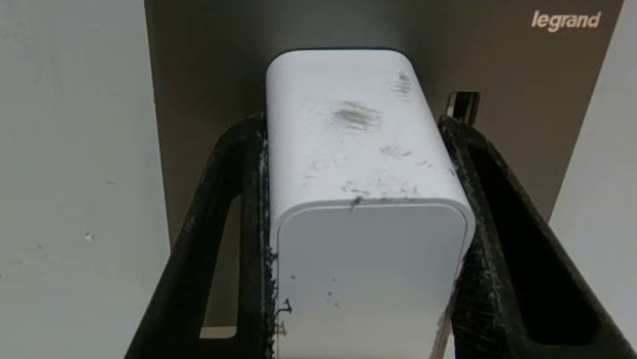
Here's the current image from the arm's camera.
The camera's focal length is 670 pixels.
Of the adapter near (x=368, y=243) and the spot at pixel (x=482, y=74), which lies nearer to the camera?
I'd say the adapter near (x=368, y=243).
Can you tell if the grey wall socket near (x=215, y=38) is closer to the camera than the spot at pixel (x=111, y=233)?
yes
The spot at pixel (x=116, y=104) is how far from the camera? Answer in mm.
I'd say 131 millimeters.
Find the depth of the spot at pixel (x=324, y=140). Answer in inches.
I'd say 4 inches.
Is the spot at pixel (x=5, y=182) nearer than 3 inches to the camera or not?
no
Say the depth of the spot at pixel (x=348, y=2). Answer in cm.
It's roughly 11 centimeters from the lens.
